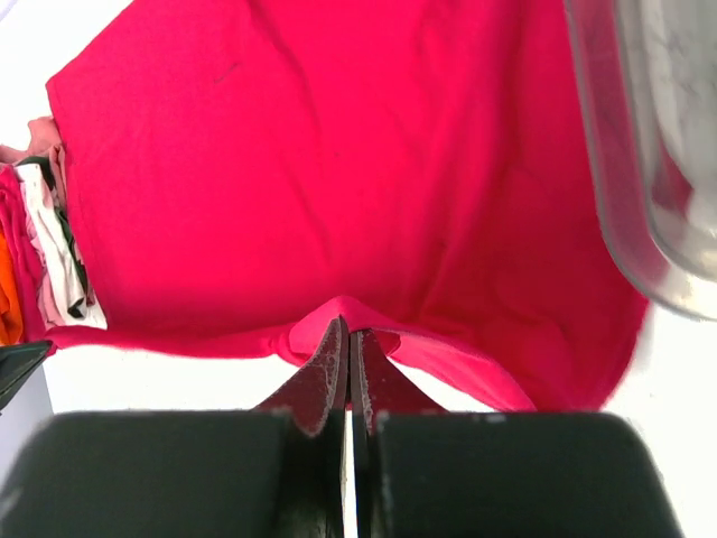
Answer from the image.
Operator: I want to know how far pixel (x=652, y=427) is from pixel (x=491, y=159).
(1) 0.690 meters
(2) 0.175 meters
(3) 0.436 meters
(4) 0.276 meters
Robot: (2)
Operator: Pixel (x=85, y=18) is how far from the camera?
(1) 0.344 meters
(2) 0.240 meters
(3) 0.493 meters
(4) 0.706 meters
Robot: (3)
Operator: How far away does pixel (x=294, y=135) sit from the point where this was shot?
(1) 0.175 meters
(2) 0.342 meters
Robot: (2)
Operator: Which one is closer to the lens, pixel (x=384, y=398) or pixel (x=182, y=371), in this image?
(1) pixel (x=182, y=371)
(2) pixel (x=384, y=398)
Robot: (2)
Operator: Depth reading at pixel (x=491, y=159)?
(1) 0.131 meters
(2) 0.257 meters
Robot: (2)
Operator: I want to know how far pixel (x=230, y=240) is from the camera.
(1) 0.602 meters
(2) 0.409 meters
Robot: (2)
